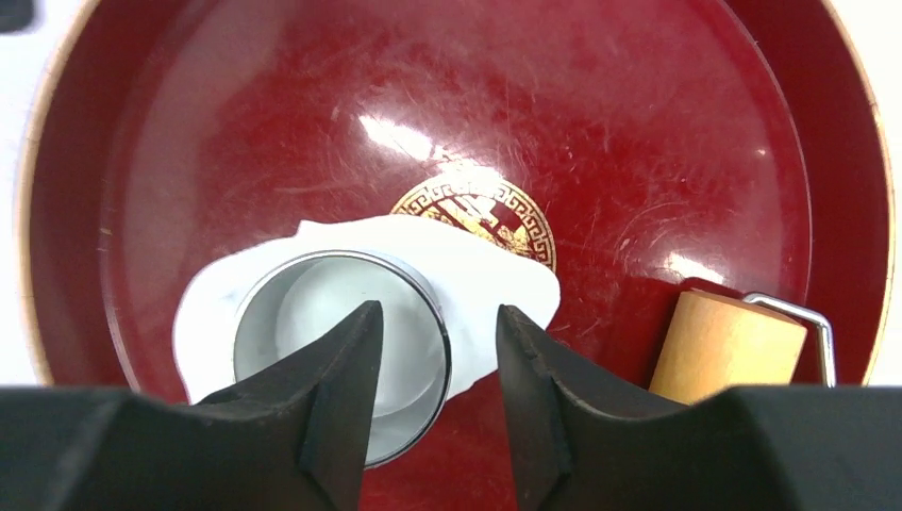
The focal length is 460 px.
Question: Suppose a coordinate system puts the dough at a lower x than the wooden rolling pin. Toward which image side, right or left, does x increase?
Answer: right

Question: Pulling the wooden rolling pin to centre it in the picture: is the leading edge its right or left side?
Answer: left

